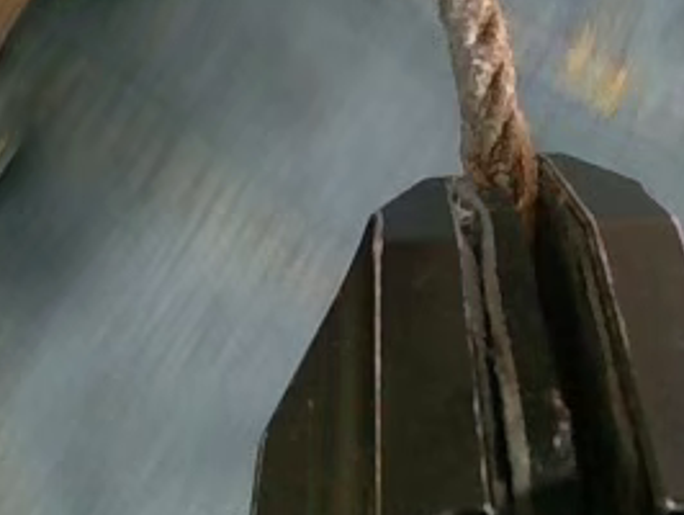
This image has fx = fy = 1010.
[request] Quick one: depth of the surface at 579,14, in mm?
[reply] About 232 millimeters from the camera.
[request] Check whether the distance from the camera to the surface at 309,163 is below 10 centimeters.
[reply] no
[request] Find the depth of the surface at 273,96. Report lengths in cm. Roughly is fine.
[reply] About 19 centimeters from the camera.
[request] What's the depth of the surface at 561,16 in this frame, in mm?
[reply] Around 229 millimeters.
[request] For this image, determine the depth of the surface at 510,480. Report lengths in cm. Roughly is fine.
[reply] Somewhere near 6 centimeters.
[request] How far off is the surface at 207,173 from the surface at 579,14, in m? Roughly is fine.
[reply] Approximately 0.10 meters.
